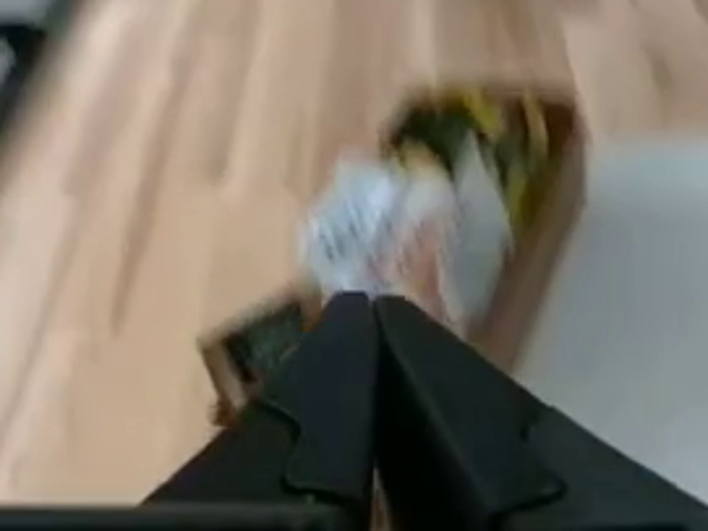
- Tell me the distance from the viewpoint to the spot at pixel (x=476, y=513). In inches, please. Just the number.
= 2.6
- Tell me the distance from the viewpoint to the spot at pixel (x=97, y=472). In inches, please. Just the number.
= 15.8
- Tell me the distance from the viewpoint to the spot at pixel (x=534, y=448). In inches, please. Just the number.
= 2.7
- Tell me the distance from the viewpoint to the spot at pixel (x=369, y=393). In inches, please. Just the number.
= 3.1
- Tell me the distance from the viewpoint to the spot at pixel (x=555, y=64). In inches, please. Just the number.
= 22.1
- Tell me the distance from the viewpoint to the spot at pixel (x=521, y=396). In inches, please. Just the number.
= 3.1
